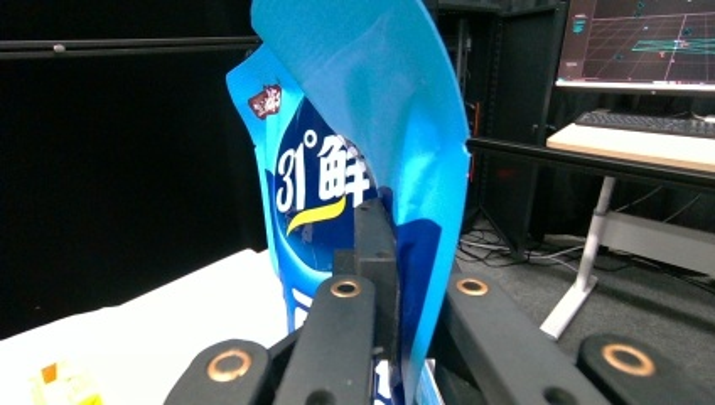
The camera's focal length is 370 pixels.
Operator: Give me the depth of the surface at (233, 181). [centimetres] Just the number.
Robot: 140.8
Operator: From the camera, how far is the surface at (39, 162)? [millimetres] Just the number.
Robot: 1005
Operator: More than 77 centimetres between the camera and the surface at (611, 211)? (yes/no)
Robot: Yes.
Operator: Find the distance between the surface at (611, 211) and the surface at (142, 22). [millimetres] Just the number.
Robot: 1735
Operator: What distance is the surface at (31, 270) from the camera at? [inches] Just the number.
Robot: 43.4
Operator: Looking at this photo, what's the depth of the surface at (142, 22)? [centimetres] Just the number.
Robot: 102.4
